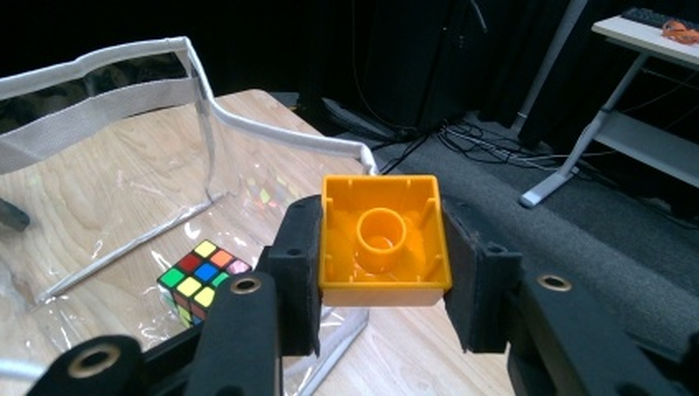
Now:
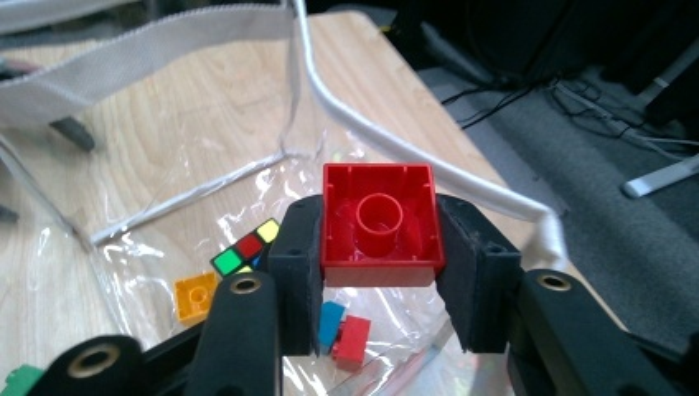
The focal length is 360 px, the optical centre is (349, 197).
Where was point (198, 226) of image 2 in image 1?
[141, 271]
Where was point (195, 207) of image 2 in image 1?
[134, 255]
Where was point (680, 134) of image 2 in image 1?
[548, 151]
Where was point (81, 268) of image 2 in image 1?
[26, 325]
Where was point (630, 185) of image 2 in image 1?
[525, 198]
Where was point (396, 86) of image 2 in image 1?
hidden
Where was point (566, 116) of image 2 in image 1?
[461, 153]
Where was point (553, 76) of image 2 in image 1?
[441, 123]
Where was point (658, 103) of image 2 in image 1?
[525, 130]
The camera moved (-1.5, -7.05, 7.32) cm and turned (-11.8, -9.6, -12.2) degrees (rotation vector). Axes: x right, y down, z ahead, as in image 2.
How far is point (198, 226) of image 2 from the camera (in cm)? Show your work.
Same point in image 1: (141, 271)
Lens distortion: small
With the camera's turn undone = (141, 271) rotated by (11.8, 9.6, 12.2) degrees = (214, 158)
Disparity in y = 158 - 226 = -68 px
Pixels from centre = 158 - 197 = -39 px
Depth = (focal length * move down - pixels from centre * move ahead) / disparity = (360 * (-7.05) - (-39) * 7.32) / (-68) = (-2538 - (-285.48)) / (-68) = -2252.52 / (-68) = 33.1 cm
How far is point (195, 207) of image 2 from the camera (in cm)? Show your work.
Same point in image 1: (134, 255)
Lens distortion: small
With the camera's turn undone = (134, 255) rotated by (11.8, 9.6, 12.2) degrees = (210, 142)
Disparity in y = 142 - 207 = -65 px
Pixels from centre = 142 - 197 = -55 px
Depth = (focal length * move down - pixels from centre * move ahead) / disparity = (360 * (-7.05) - (-55) * 7.32) / (-65) = (-2538 - (-402.6)) / (-65) = -2135.4 / (-65) = 32.9 cm
